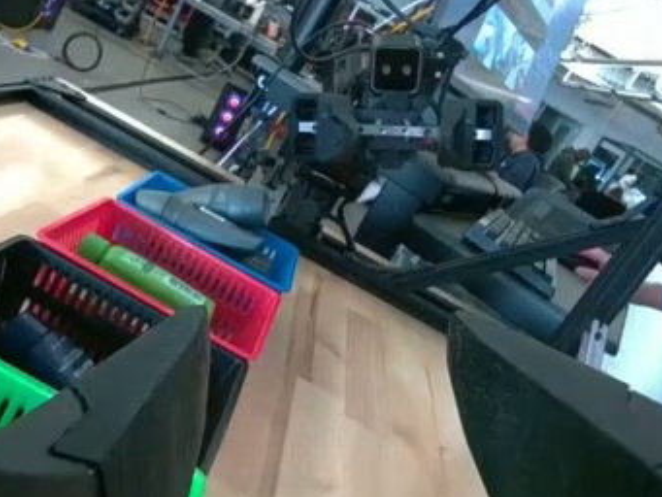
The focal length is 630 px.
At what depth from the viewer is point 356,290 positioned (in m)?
0.688

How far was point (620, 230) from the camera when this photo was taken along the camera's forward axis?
729mm

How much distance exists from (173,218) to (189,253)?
5.0 centimetres

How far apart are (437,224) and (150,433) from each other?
88.8 cm

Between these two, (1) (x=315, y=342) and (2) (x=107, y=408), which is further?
(1) (x=315, y=342)

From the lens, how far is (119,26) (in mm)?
4021

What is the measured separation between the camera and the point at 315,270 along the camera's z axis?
68.6 centimetres

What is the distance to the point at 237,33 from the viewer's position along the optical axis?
160.51 inches

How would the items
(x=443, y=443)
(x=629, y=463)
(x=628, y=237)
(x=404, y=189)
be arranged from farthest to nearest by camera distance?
(x=404, y=189), (x=628, y=237), (x=443, y=443), (x=629, y=463)

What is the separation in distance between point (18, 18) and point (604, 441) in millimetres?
3880

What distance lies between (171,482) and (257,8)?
4.315 m

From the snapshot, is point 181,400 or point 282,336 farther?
point 282,336

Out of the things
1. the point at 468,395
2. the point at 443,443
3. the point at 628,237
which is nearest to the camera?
the point at 468,395

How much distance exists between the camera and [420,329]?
683 millimetres

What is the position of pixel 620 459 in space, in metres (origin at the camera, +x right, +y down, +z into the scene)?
(0.029, 0.021, 0.066)

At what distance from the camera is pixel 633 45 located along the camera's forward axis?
4.142m

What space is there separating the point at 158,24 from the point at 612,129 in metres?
2.943

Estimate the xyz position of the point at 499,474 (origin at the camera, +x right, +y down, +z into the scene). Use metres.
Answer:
(0.023, 0.032, 0.092)

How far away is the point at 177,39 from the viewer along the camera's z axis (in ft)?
13.529

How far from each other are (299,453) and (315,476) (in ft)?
0.062

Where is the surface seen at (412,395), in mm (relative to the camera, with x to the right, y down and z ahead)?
(68, 125, 553)

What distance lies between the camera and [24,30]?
3336 millimetres

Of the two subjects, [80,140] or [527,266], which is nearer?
[80,140]
